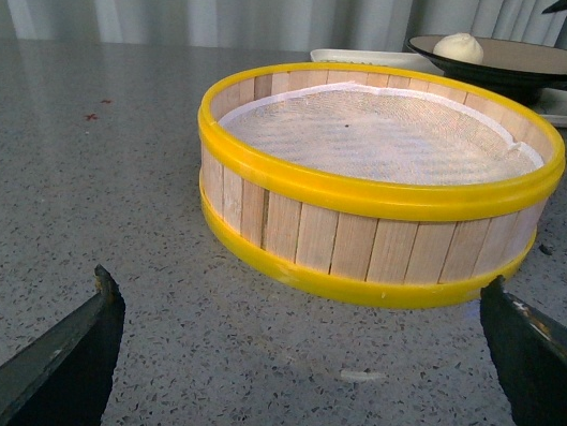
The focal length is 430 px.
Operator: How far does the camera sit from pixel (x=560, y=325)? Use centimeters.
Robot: I'd say 8.6 centimeters.
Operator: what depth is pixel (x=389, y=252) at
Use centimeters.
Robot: I'd estimate 19.6 centimeters.
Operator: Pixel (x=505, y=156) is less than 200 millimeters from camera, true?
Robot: No.
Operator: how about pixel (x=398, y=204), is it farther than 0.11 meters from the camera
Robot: Yes.
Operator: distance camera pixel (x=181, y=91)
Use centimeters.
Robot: I'd say 48.6 centimeters.
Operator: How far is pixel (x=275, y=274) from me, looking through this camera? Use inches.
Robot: Somewhere near 8.7 inches.
